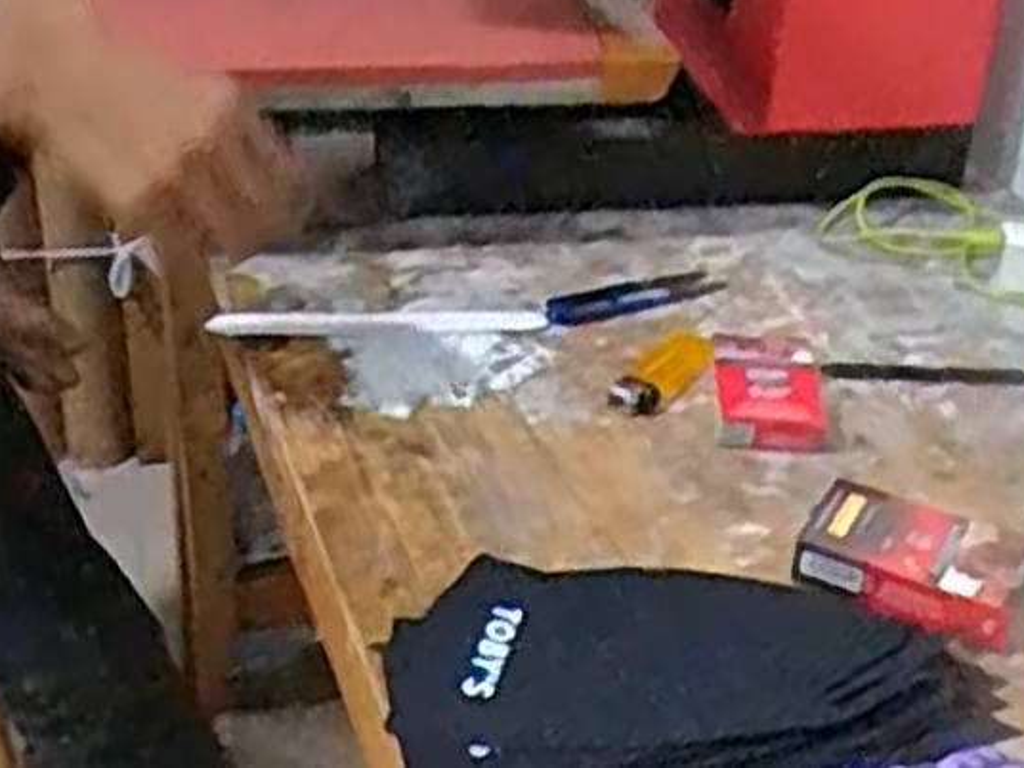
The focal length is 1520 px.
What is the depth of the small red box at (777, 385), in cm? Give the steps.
Edges: (771, 338), (772, 450)
Actual size ≈ 5.7 cm
Size in pixels = √((772 − 771)² + (450 − 338)²) = 112 px
Distance = focal length × actual size / size in pixels = 1520 × 5.7 / 112 = 77.4 cm
